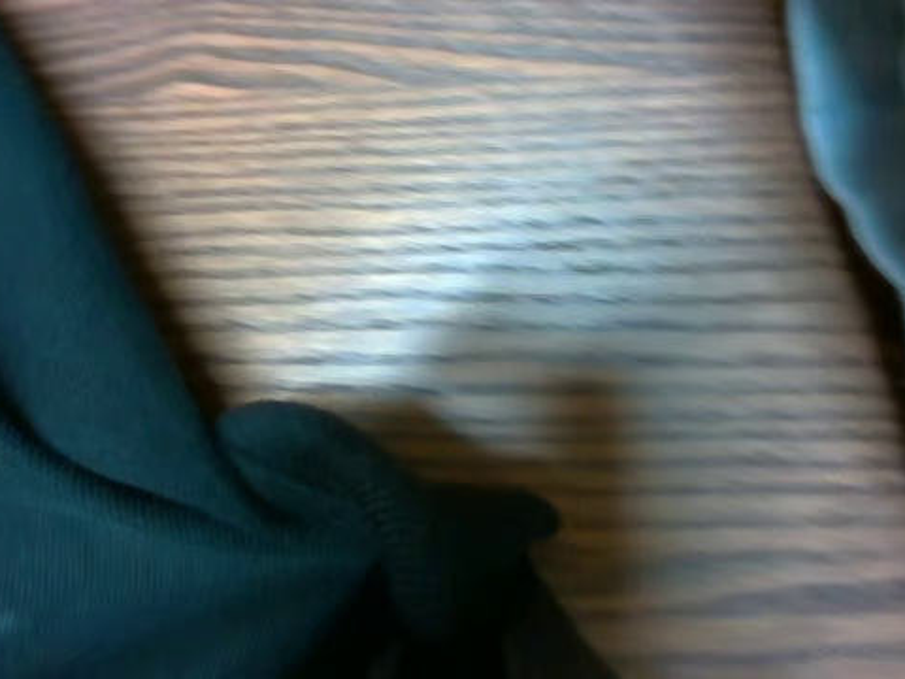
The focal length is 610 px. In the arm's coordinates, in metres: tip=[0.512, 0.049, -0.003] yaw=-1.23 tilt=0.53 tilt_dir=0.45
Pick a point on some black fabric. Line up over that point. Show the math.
Black fabric: pixel (400, 519)
Spot straight below the gripper: (449, 561)
Error right in the picture ≈ -0.007 m
Error up in the picture ≈ 0.008 m
Picture right, in the arm's axes = (cos(yaw), sin(yaw)) = (cos(-1.23), sin(-1.23)) = (0.334, -0.942)
Picture up, in the arm's axes = (-sin(yaw), cos(yaw)) = (0.942, 0.334)
Move = error right × picture right + error up × picture up = -0.007 × (0.334, -0.942) + 0.008 × (0.942, 0.334) = (0.005, 0.009) m
Target = tip + move = (0.512, 0.049) + (0.005, 0.009) = (0.517, 0.058) m
Length of the move = √(0.005² + 0.009²) = 0.010 m
Already lined up (within 0.02 m)? 0.010 < 0.02, so yes
